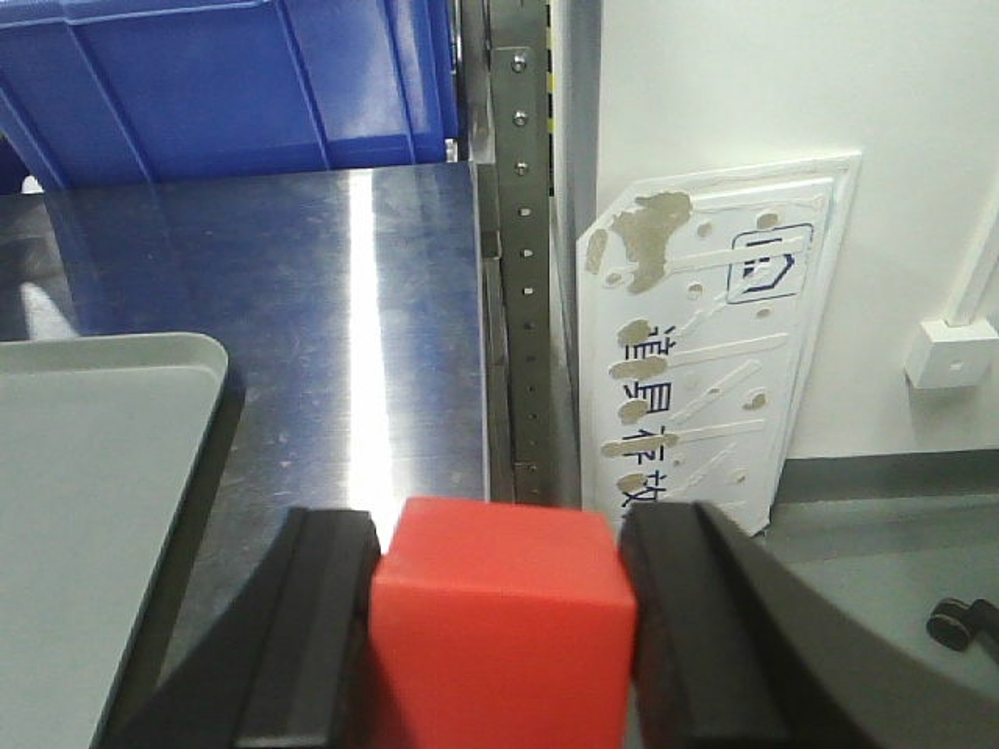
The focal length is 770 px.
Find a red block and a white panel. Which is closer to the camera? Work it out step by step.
Red block: at (501, 595), depth ≈ 9.6 cm
White panel: at (711, 344), depth ≈ 94.9 cm
Compare the depths: 9.6 < 94.9
Closer to the camera: red block
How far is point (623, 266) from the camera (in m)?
0.87
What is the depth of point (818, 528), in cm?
120.5
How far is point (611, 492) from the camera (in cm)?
108.7
